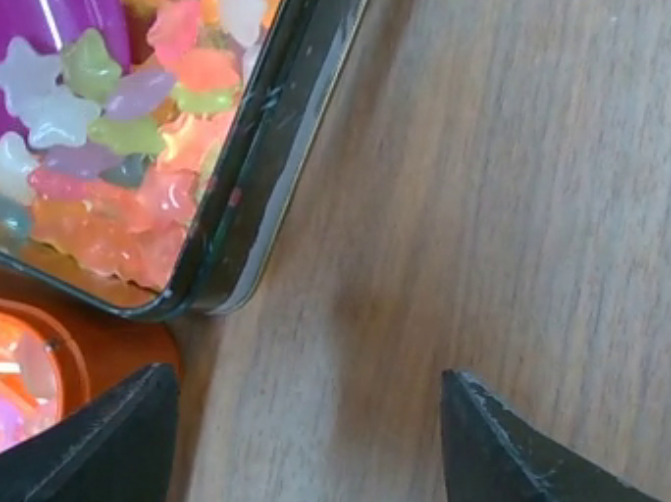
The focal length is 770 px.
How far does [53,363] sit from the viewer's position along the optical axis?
0.575ft

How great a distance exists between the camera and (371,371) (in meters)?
0.215

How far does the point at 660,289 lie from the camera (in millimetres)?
200

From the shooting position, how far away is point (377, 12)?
221mm

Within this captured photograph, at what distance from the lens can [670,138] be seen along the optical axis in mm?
201

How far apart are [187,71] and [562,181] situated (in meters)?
0.108

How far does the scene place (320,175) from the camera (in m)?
0.221

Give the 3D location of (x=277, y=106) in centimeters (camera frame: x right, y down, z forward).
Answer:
(-1.4, -3.4, 18.0)

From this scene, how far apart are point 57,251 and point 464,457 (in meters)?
0.138

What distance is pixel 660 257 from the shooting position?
201 millimetres

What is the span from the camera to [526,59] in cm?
21.0

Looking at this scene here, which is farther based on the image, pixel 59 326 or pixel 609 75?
pixel 609 75

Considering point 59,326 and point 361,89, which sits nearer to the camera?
point 59,326

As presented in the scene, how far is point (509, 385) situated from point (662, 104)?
86mm

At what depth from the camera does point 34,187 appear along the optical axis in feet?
0.707

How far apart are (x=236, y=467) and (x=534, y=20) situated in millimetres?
152

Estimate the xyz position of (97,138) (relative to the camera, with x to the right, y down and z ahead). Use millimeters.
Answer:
(-66, -31, 213)

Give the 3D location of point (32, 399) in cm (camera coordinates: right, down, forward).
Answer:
(-8.9, 4.4, 22.6)

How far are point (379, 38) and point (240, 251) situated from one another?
0.248 feet

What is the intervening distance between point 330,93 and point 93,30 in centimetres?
6.7
